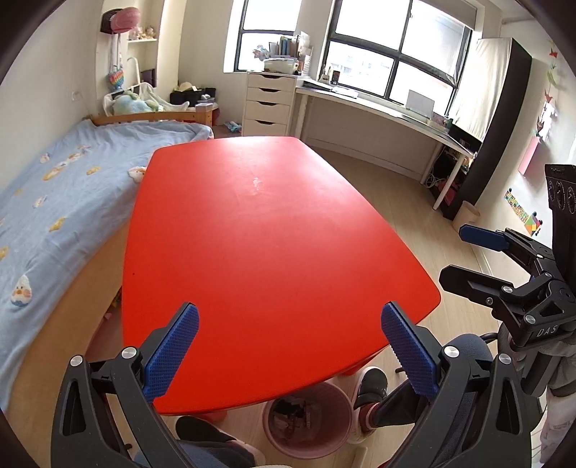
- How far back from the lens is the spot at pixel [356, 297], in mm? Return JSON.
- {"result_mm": 320}
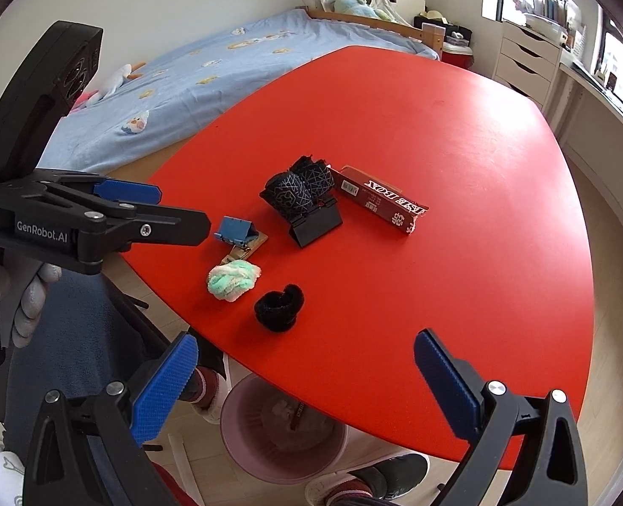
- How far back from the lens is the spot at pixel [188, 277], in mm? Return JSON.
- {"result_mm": 193}
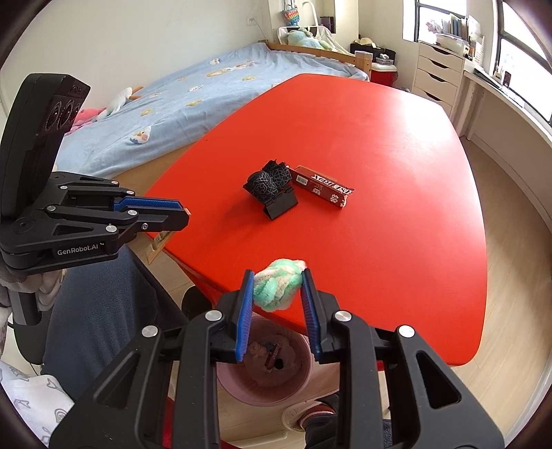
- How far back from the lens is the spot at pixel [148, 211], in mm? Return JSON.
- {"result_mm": 135}
